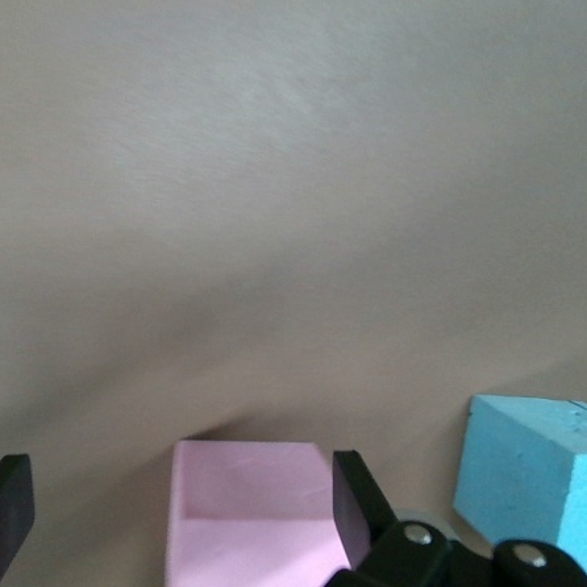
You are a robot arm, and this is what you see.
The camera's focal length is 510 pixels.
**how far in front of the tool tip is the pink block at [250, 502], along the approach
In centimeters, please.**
1.7

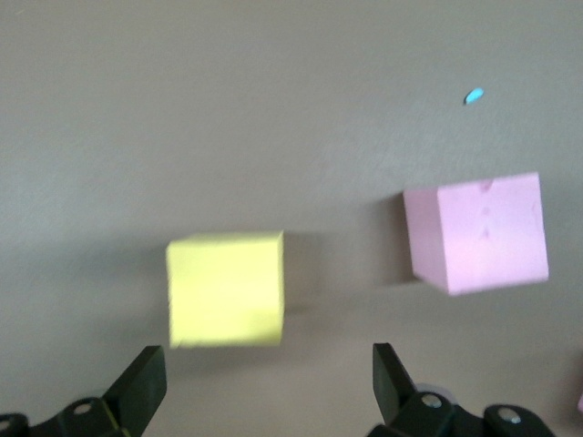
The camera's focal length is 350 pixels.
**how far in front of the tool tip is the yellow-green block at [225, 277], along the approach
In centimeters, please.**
3.8

